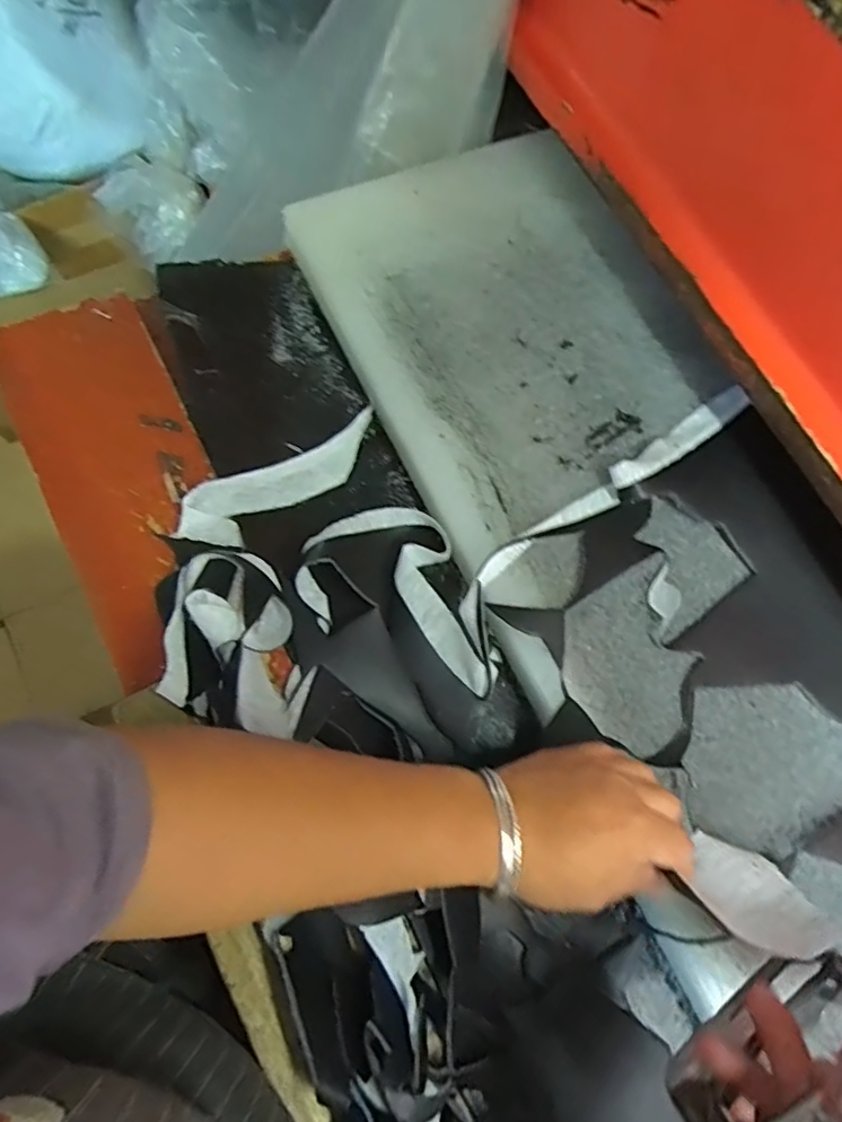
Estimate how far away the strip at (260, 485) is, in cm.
46.8
